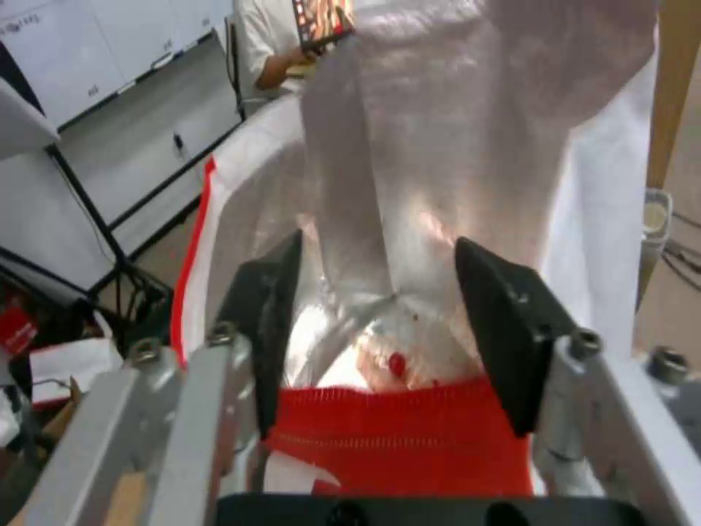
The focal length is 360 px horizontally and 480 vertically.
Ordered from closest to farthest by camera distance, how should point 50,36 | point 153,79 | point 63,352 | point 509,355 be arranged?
point 509,355 → point 63,352 → point 50,36 → point 153,79

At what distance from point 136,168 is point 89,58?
0.623 metres

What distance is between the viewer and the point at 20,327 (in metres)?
1.984

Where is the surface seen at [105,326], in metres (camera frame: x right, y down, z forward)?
(-1.395, 0.265, 2.017)

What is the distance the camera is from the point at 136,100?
2485 millimetres

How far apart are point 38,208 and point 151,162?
711 mm

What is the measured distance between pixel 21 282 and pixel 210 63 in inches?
66.68

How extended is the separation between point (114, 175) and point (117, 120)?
0.941 ft

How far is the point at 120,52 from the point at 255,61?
1.143 metres

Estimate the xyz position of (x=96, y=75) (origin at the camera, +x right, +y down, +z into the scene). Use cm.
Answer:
(-153.1, -85.7, 213.5)

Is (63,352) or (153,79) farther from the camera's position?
(153,79)

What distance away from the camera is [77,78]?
6.795 feet

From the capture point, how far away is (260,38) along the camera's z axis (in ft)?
5.526

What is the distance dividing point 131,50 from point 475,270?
276.3cm

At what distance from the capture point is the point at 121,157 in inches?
98.03

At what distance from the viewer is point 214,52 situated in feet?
9.260

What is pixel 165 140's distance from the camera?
269.5 centimetres

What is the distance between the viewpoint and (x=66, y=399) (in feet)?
4.602

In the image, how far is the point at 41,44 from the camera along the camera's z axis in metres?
1.935

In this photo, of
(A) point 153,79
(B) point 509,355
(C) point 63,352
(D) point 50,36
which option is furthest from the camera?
(A) point 153,79

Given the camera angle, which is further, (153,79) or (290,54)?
(153,79)

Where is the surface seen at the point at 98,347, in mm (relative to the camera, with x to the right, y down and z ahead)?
(-1134, 278, 1591)
